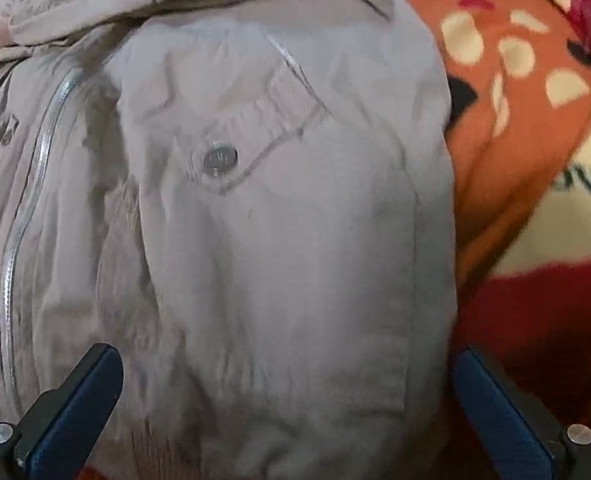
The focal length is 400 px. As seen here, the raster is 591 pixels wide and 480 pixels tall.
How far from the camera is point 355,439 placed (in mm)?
106

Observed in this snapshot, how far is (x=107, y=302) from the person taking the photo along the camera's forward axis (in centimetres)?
15.1

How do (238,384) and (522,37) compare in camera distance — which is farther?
(522,37)

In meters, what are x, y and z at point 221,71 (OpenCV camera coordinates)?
(-0.037, -0.085, 0.185)

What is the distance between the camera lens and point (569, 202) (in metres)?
0.127

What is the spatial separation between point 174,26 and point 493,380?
27.5 cm

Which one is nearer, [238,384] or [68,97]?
[238,384]

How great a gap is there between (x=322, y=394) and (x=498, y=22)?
0.231m

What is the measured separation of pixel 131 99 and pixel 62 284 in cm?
10.6

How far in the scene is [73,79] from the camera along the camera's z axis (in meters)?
0.197

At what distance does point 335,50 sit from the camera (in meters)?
0.174

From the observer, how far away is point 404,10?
0.179m

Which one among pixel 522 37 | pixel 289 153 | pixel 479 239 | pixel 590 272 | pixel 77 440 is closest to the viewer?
pixel 77 440

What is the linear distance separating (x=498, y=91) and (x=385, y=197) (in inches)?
3.64

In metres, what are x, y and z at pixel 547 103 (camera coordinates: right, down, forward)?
(0.132, -0.070, 0.169)

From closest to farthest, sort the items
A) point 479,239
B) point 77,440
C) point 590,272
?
point 77,440, point 590,272, point 479,239

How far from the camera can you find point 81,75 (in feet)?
0.667

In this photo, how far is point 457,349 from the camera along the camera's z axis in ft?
0.386

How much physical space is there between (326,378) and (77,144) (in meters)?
0.163

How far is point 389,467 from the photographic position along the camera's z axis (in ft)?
0.343

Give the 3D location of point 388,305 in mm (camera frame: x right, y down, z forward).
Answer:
(29, 20, 120)
